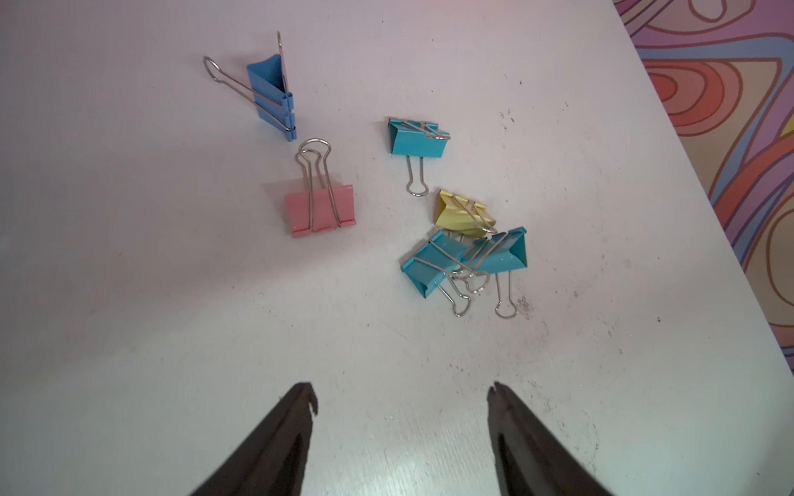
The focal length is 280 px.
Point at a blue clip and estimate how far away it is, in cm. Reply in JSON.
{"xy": [426, 276], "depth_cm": 22.6}
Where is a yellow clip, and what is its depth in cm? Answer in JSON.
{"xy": [461, 215], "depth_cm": 24.6}
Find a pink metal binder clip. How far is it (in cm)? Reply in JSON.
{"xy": [321, 211], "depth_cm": 21.8}
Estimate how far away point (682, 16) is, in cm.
43.0
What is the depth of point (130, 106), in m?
0.20
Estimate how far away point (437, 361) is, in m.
0.23
